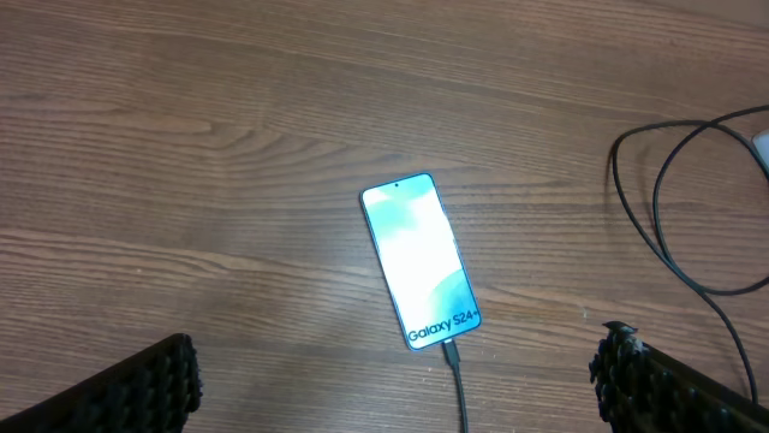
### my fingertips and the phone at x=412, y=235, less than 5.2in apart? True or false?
false

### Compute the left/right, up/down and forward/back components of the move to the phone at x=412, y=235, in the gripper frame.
right: 1.0in / down: 4.3in / forward: 10.2in

